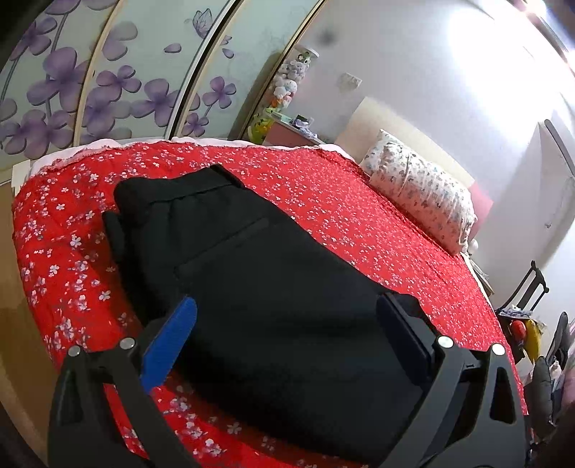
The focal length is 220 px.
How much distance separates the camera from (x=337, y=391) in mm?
135

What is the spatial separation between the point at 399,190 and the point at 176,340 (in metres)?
1.258

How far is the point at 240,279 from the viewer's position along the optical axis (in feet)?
0.561

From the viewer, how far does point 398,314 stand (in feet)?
0.292

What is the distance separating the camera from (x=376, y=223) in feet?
2.268

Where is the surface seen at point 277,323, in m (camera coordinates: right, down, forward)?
(-0.007, 0.066, 0.159)

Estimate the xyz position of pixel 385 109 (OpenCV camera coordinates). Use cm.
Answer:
(87.1, -110.8, 158.1)

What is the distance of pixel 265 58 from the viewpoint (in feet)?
5.142

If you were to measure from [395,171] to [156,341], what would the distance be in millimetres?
1293

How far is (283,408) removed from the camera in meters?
0.113

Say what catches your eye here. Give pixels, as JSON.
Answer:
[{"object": "red floral bedspread", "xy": [341, 202]}]

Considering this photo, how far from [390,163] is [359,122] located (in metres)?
0.778

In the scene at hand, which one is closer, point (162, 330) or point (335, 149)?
point (162, 330)

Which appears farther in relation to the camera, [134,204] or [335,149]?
[335,149]

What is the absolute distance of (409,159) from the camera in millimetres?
1131

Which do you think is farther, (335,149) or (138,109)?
(335,149)

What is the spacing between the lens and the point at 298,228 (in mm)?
272

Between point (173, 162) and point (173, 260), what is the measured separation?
21.7 centimetres
